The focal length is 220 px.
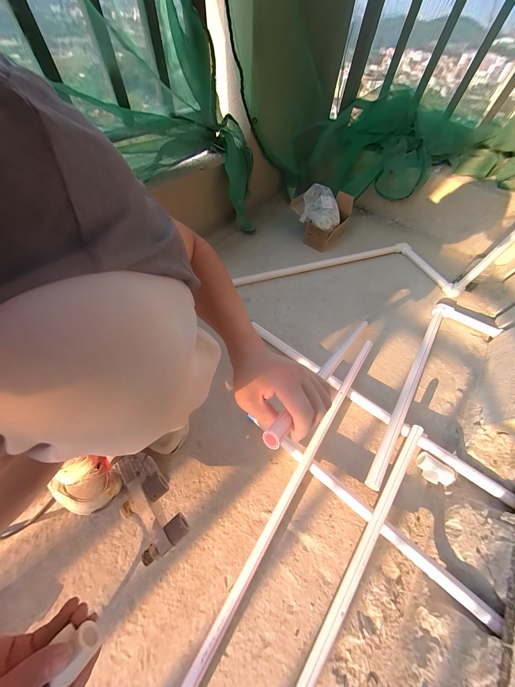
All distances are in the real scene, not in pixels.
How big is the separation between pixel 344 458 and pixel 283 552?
0.218 meters

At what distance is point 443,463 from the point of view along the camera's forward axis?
1.580 ft

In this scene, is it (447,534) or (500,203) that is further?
(500,203)

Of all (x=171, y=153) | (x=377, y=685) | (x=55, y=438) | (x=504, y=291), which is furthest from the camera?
(x=504, y=291)

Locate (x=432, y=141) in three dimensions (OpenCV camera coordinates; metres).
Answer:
(0.646, -0.745, 0.817)

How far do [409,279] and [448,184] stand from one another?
0.398m

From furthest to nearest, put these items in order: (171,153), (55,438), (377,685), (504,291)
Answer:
1. (504,291)
2. (171,153)
3. (377,685)
4. (55,438)

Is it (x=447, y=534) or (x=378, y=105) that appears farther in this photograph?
(x=378, y=105)

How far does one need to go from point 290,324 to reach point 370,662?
0.675m

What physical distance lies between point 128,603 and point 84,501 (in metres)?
0.179

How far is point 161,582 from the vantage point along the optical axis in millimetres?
384

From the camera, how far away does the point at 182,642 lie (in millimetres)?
351

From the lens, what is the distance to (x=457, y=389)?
613 mm

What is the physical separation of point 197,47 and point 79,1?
0.915ft

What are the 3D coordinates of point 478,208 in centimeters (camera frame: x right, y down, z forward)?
(84.7, -51.9, 84.7)

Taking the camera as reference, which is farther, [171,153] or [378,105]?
[378,105]

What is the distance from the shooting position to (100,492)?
1.343 feet

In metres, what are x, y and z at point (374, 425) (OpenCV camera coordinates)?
(0.288, 0.202, 0.546)

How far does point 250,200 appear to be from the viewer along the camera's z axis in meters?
0.991

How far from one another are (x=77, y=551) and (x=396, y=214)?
148.5 cm

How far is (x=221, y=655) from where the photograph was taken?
343 mm

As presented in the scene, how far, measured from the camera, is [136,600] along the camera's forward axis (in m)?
0.371

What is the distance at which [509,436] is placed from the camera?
0.487m
